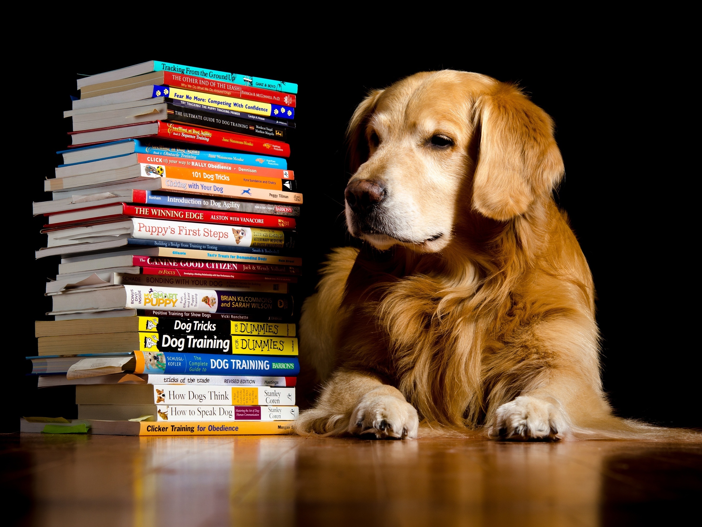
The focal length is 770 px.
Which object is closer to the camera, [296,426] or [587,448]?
[587,448]

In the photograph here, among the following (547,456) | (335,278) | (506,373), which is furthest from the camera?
(335,278)

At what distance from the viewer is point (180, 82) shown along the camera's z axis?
2423mm

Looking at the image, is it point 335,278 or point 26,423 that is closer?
point 26,423

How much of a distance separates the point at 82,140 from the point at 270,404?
3.47 ft

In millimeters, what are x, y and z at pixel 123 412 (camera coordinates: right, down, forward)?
(-684, 449, 2322)

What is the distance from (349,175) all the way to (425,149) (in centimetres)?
55

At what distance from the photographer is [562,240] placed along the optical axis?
8.10ft

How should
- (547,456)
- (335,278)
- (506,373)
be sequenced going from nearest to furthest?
(547,456), (506,373), (335,278)

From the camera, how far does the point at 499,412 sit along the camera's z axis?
6.30ft

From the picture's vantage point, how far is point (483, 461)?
149 centimetres

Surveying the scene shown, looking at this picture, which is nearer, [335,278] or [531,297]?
[531,297]

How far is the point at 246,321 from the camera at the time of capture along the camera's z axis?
252cm

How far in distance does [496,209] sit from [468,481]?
1.25 metres

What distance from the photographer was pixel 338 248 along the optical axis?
11.2 ft

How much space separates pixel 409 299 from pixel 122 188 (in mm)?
958

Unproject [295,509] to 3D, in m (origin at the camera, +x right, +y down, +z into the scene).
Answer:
(-0.07, 0.32, 1.01)

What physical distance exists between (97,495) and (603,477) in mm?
799

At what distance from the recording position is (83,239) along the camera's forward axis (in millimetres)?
2449

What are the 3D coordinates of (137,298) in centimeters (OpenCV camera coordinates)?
(-64, 11, 232)

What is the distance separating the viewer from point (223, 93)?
99.0 inches

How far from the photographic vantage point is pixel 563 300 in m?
2.32

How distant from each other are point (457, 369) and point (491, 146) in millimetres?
702
